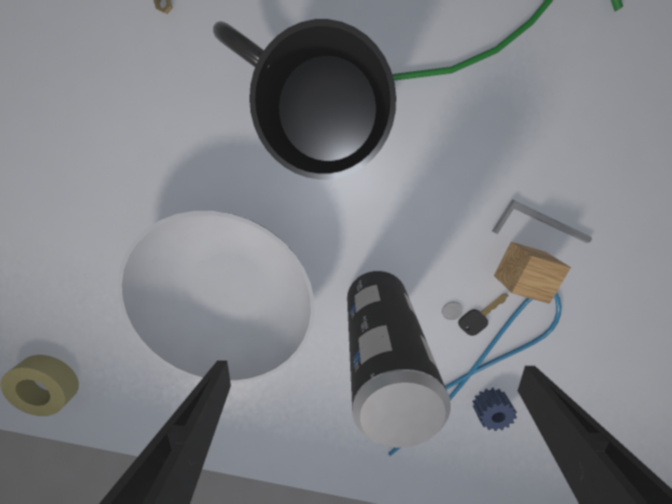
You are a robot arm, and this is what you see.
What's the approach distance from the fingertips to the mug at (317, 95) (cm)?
19.6 centimeters
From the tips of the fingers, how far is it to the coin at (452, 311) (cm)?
23.6 centimeters
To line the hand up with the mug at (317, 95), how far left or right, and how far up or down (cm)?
2.6 centimeters to the left, then 7.3 centimeters up
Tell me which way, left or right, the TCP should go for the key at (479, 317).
Right
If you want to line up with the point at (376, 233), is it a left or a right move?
Right
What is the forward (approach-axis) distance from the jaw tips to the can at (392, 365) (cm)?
6.8 centimeters
